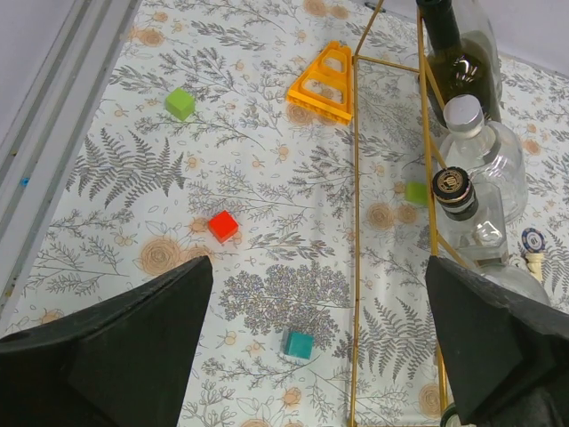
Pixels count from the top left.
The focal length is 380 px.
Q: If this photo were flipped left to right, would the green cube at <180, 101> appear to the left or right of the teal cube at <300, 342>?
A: right
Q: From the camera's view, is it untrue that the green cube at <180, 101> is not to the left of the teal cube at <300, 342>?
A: yes
